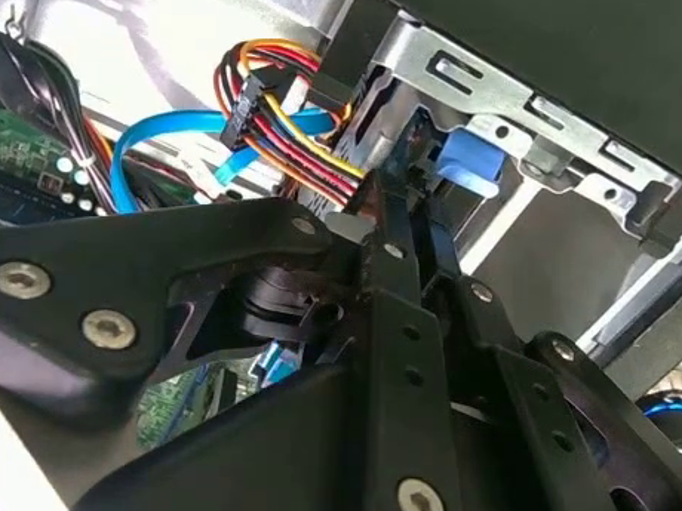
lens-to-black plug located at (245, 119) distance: 153 mm
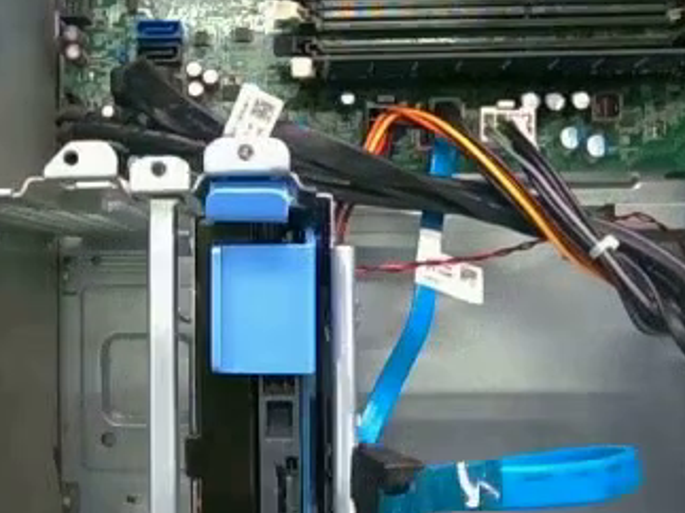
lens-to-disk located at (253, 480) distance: 175 mm
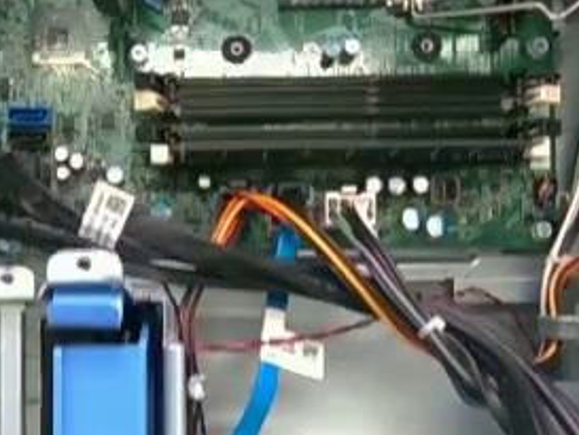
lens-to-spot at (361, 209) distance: 315 mm
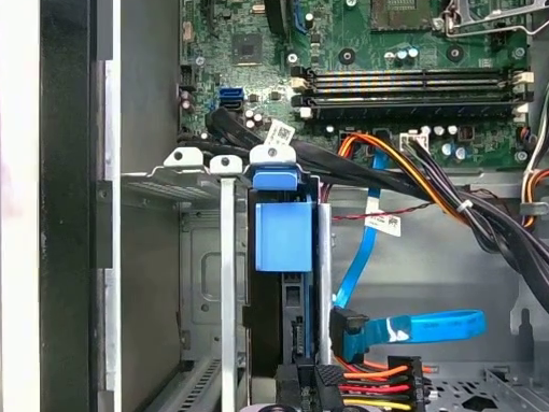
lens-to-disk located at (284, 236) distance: 162 mm
